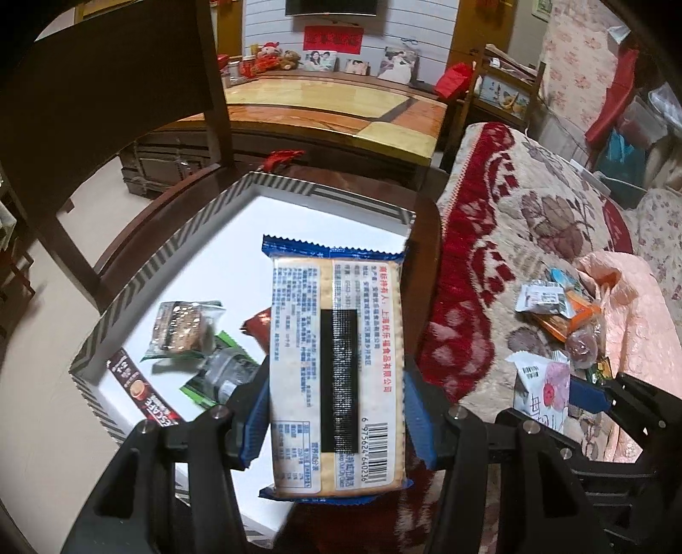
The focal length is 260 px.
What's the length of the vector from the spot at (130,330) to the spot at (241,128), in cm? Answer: 57.3 centimeters
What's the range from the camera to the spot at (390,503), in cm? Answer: 15.3 centimeters
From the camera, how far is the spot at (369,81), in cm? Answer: 120.2 centimeters
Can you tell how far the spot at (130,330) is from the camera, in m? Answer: 0.199 meters
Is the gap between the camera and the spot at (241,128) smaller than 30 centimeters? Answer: No
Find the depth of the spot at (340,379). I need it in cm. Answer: 9.9 centimeters
